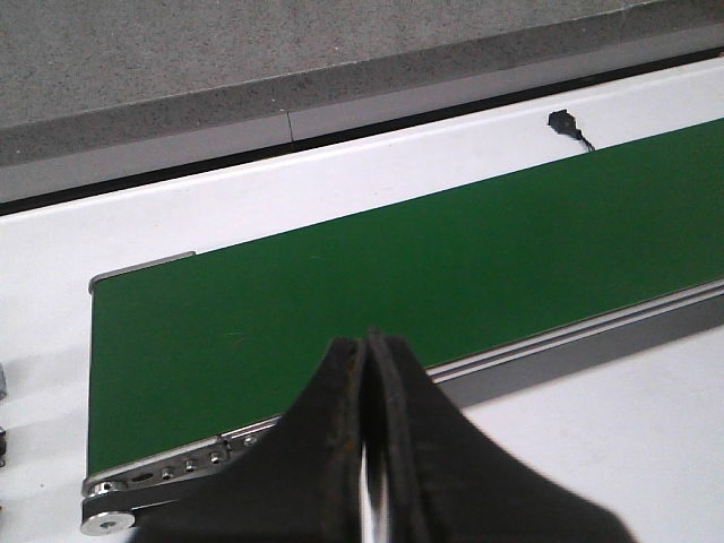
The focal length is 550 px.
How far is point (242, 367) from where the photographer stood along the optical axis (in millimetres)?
358

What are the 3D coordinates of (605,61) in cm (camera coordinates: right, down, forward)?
(28.0, -21.3, 64.4)

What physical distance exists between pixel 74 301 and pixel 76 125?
165 millimetres

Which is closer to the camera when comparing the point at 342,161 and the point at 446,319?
the point at 446,319

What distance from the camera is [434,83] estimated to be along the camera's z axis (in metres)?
0.593

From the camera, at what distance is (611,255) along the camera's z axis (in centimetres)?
40.1

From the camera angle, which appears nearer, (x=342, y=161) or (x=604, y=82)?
(x=342, y=161)

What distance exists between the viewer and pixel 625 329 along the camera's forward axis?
392 millimetres

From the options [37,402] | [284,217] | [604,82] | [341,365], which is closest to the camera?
[341,365]

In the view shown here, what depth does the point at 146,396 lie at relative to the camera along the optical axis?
34.7 centimetres

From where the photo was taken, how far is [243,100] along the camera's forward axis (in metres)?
0.546

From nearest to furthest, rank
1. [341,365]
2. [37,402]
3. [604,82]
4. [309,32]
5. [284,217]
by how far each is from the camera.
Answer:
[341,365] < [37,402] < [284,217] < [309,32] < [604,82]

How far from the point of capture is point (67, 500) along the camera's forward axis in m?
0.375

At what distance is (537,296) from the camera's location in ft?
1.247

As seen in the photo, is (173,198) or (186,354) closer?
(186,354)

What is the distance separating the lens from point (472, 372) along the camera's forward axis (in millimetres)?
366

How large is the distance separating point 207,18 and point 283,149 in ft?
0.563

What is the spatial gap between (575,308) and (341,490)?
34.0 centimetres

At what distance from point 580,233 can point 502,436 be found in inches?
6.23

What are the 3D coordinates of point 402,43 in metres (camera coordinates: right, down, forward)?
(0.040, -0.205, 0.562)

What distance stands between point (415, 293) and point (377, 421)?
28.7 cm

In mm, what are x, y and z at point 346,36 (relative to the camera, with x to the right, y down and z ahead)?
(-17, -218, 578)

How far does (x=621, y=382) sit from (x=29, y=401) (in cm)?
44.2
